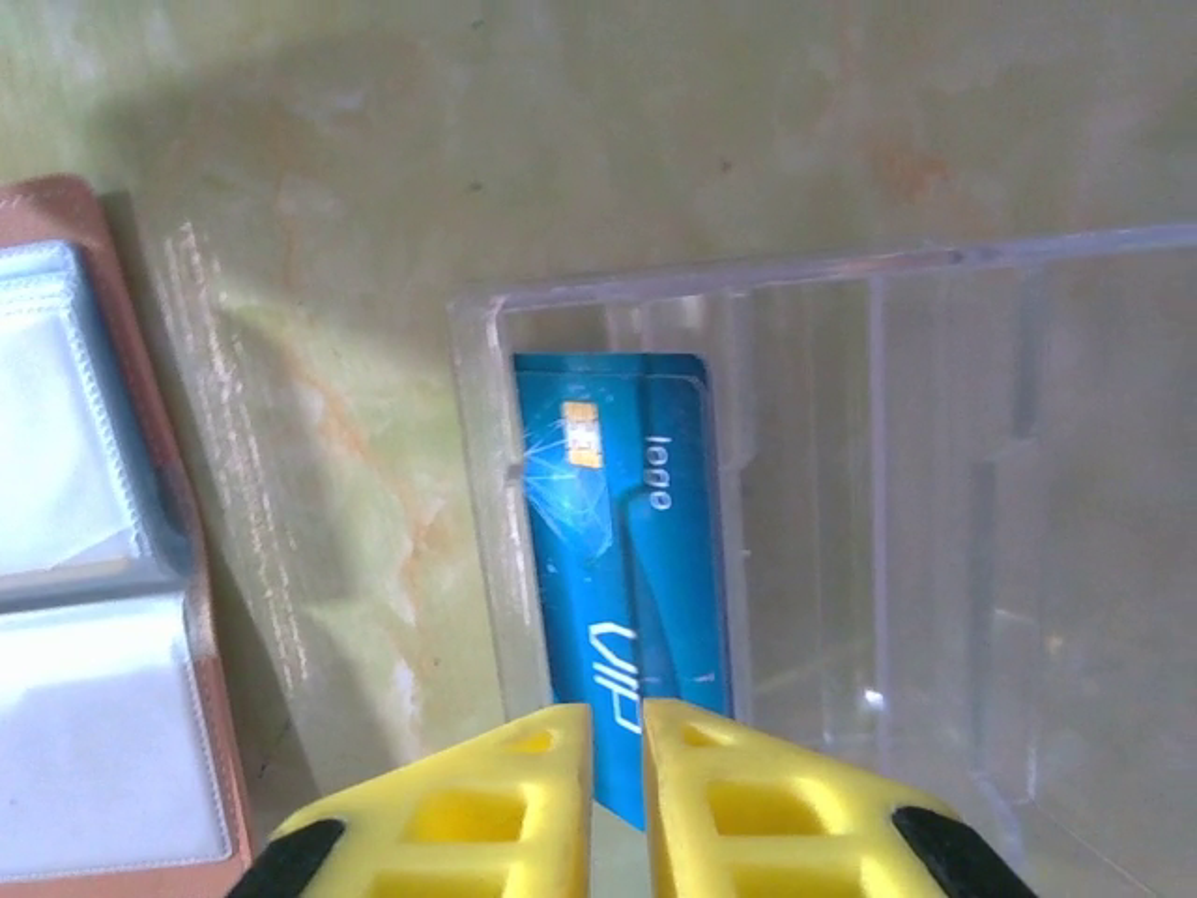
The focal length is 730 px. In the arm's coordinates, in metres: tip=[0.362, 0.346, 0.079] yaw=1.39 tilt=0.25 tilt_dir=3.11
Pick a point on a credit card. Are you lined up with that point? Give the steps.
Credit card: at (621, 468)
Going straight down, the gripper lands at: (622, 643)
Error right in the picture ≈ 0.001 m
Error up in the picture ≈ 0.029 m
Picture right, in the arm's axes = (cos(yaw), sin(yaw)) = (cos(1.39), sin(1.39)) = (0.180, 0.984)
Picture up, in the arm's axes = (-sin(yaw), cos(yaw)) = (-0.984, 0.180)
Move = error right × picture right + error up × picture up = 0.001 × (0.180, 0.984) + 0.029 × (-0.984, 0.180) = (-0.028, 0.006) m
Target = tip + move = (0.362, 0.346) + (-0.028, 0.006) = (0.334, 0.352) m
Distance to move = √((-0.028)² + 0.006²) = 0.029 m
Lined up (within 0.02 m)? 0.029 ≥ 0.02, so no
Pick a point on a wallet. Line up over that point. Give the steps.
Wallet: at (122, 784)
Going straight down, the gripper lands at: (622, 643)
Error right in the picture ≈ -0.110 m
Error up in the picture ≈ -0.044 m
Picture right, in the arm's axes = (cos(yaw), sin(yaw)) = (cos(1.39), sin(1.39)) = (0.180, 0.984)
Picture up, in the arm's axes = (-sin(yaw), cos(yaw)) = (-0.984, 0.180)
Move = error right × picture right + error up × picture up = -0.110 × (0.180, 0.984) + (-0.044) × (-0.984, 0.180) = (0.023, -0.116) m
Target = tip + move = (0.362, 0.346) + (0.023, -0.116) = (0.385, 0.230) m
Distance to move = √(0.023² + (-0.116)²) = 0.118 m
Lined up before moving (within 0.02 m)? 0.118 ≥ 0.02, so no
